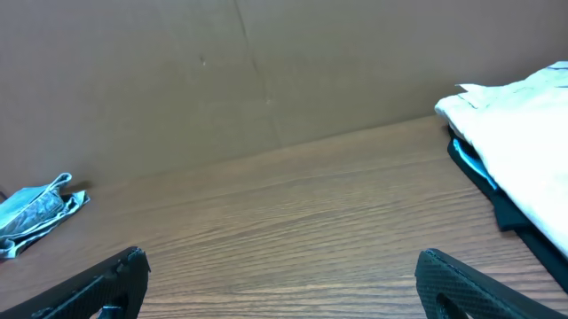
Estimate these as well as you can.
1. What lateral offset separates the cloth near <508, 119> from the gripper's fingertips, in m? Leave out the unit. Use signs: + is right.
0.312
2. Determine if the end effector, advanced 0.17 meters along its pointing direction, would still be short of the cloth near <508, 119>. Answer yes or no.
Yes.
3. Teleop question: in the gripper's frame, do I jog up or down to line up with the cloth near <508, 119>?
down
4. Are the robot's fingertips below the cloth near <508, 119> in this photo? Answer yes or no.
Yes.
